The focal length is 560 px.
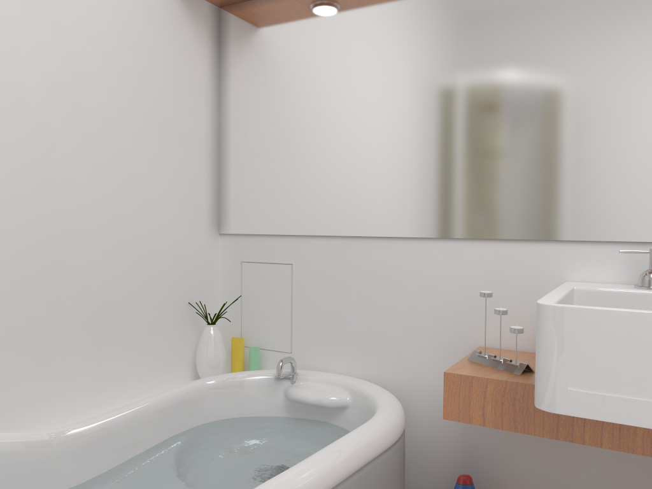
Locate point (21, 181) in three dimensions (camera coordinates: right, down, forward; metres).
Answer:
(-0.82, -0.17, 1.53)

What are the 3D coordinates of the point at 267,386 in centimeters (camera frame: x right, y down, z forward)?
(-20, 49, 194)

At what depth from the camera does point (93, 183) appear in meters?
1.73

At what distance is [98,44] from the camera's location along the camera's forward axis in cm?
173

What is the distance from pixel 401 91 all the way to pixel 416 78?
0.06 metres

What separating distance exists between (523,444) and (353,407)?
522 mm

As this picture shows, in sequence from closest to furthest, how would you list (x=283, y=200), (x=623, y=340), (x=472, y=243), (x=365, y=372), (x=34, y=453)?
(x=623, y=340) → (x=34, y=453) → (x=472, y=243) → (x=365, y=372) → (x=283, y=200)

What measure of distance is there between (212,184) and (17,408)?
1.03 m

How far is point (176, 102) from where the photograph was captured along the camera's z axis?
2019 millimetres

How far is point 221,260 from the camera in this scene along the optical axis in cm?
225

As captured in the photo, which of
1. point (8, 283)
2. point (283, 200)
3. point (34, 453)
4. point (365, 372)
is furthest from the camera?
point (283, 200)

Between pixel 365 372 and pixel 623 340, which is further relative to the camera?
pixel 365 372

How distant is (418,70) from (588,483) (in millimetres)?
1336

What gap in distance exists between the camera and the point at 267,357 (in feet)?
7.05

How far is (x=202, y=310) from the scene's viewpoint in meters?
2.17

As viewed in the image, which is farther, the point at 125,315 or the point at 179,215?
the point at 179,215

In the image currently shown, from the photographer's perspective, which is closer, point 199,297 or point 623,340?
point 623,340

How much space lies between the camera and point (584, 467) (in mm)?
1612

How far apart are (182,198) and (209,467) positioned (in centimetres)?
97

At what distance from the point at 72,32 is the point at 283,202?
2.83ft

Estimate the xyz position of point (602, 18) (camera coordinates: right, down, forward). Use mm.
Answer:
(761, -621, 1553)

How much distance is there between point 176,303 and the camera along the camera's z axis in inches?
80.5

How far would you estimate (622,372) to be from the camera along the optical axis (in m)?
1.07
